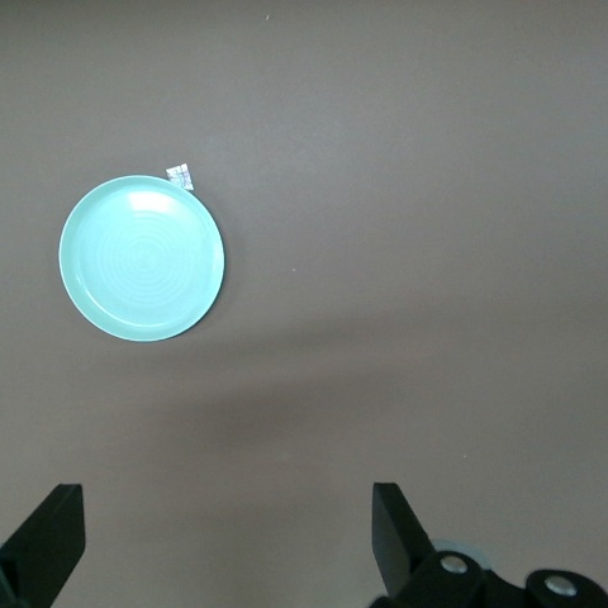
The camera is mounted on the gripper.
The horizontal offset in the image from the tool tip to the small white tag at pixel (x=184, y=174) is eight centimetres to the left.
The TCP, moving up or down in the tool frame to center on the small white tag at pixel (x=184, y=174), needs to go eighteen centimetres up.
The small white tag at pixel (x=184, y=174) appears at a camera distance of fifty-five centimetres.
